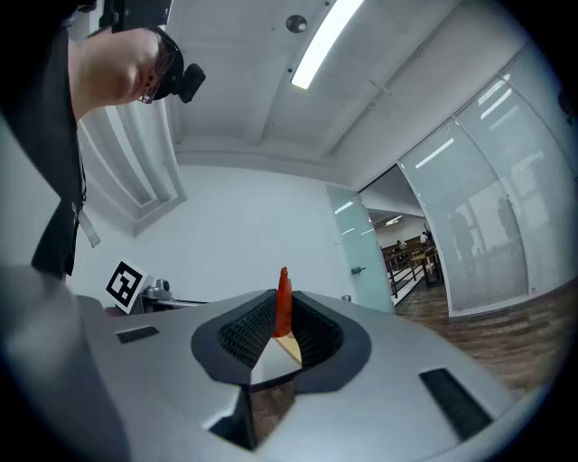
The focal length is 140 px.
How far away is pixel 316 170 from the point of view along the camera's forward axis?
8.447ft

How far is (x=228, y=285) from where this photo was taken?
3.674ft

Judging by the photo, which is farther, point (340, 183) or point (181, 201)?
point (340, 183)

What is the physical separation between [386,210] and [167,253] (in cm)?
395.0

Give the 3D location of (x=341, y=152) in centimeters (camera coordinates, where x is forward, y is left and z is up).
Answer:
(265.2, -119.3, 162.9)

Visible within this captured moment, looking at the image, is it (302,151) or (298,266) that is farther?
(302,151)

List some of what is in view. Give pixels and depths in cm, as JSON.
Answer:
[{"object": "shrimp", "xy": [282, 306], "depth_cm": 9.6}]

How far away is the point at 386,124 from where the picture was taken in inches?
65.70

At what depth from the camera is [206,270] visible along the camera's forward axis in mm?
1095

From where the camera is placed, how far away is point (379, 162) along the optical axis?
1.933 meters

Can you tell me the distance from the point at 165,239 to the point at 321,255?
66.63 inches

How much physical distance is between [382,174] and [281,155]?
177.2 centimetres

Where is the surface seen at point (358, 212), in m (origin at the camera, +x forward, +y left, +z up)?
(2.144, -1.212, 0.253)

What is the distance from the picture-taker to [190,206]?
48.91 inches

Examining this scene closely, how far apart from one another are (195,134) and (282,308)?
267.4cm

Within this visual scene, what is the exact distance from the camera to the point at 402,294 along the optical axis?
2.273m

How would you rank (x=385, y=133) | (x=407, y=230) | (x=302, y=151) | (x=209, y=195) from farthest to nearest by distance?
(x=407, y=230) > (x=302, y=151) > (x=385, y=133) > (x=209, y=195)

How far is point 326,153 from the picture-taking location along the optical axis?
265.4cm
